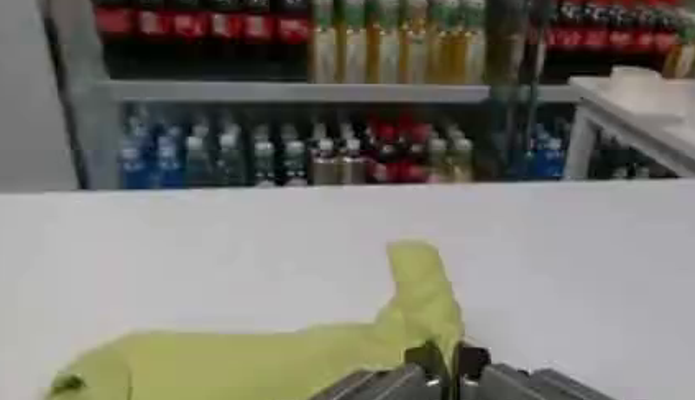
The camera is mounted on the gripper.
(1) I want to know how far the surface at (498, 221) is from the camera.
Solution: about 54.6 cm
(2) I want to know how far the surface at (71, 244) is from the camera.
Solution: about 49.6 cm
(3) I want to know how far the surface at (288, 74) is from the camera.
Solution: about 128.5 cm
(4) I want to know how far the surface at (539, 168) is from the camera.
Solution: about 142.2 cm
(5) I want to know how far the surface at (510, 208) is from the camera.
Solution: about 57.5 cm
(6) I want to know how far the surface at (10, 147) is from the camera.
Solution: about 182.6 cm
